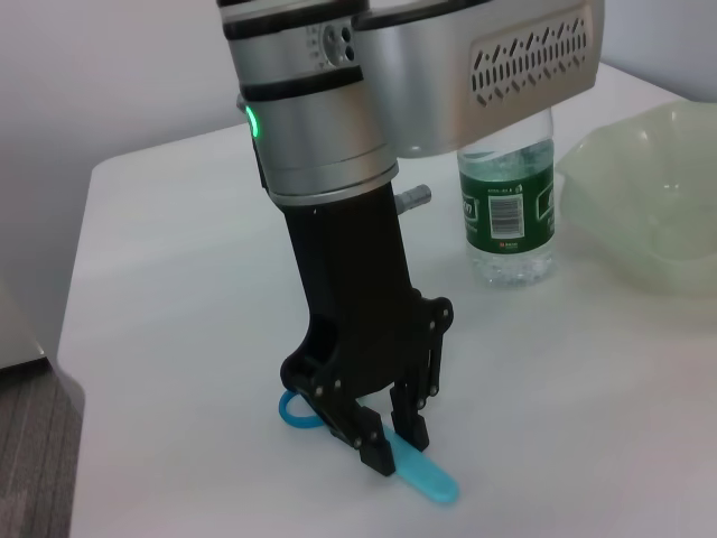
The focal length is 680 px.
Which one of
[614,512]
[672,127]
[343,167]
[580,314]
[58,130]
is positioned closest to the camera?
[343,167]

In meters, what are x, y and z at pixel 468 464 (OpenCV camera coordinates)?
(0.052, 0.098, 0.346)

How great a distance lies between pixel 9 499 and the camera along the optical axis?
133.6 cm

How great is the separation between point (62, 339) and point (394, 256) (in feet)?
1.058

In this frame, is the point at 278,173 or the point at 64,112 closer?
the point at 278,173

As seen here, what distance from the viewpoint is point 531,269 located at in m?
0.452

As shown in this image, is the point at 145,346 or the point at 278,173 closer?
the point at 278,173

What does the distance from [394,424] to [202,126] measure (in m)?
0.598

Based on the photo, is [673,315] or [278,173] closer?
[278,173]

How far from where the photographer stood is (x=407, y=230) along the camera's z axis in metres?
0.553

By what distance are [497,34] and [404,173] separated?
1.318ft

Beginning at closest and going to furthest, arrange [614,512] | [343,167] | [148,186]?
[343,167] → [614,512] → [148,186]

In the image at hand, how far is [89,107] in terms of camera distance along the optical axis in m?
0.804

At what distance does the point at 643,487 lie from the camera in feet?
1.046

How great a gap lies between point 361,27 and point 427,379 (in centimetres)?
17.7

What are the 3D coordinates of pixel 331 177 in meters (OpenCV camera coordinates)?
(-0.014, -0.037, 0.271)

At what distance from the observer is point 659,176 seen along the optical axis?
0.507 metres

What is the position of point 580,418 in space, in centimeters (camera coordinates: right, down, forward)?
(11.3, 7.8, 35.9)

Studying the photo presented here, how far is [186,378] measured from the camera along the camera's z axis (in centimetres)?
44.1

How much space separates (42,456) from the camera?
141.8cm

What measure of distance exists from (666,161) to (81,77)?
0.631 metres

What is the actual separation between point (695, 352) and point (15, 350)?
1.624 meters

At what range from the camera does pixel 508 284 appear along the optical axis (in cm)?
46.0
